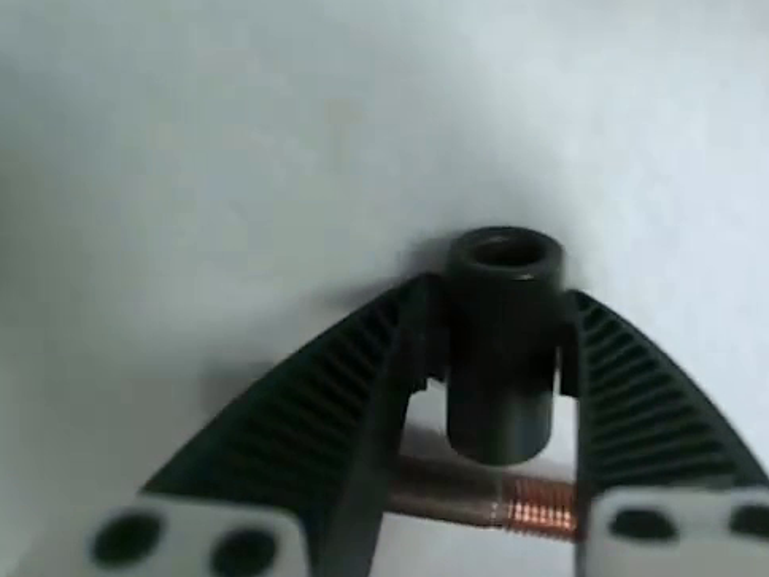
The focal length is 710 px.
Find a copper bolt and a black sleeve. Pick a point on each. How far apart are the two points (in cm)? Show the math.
Copper bolt: at (494, 499), depth ≈ 13.8 cm
Black sleeve: at (504, 345), depth ≈ 11.8 cm
Offset in the image plane ≈ 3.3 cm
Depth offset = 13.8 - 11.8 = 2.0 cm
Straight-line distance = √(offset in the image plane² + depth offset²) = √(3.3² + 2.0²) = 3.9 cm
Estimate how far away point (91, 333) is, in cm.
14.2
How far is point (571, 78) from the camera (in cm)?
12.4
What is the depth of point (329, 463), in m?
0.088
